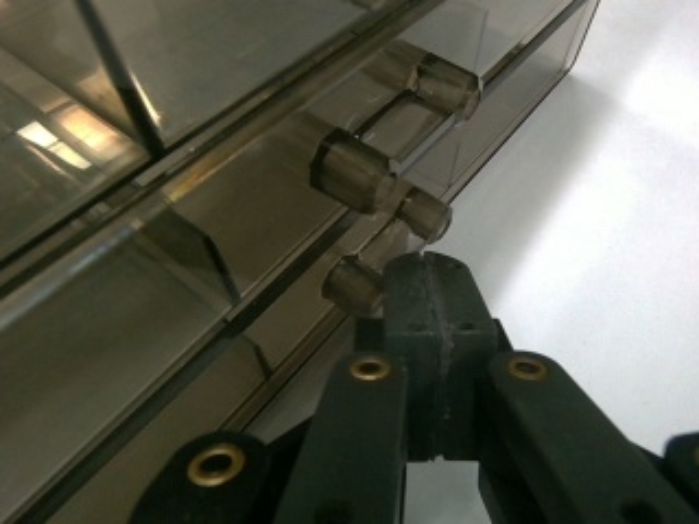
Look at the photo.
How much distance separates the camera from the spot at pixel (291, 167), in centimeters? 6.9 centimeters.
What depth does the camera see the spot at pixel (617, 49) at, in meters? 0.179 meters.
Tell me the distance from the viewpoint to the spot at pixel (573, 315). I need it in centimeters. 11.9 centimeters.
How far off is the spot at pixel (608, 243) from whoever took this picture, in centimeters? 13.1 centimeters.
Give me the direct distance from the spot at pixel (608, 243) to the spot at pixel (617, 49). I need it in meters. 0.097 meters.
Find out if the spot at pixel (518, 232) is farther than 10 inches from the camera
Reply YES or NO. NO.
